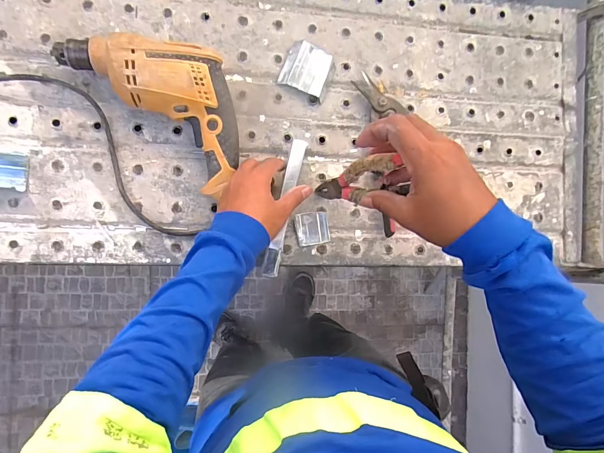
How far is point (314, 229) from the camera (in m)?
0.493
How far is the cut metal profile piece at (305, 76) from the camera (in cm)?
48.6
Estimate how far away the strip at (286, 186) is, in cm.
44.0
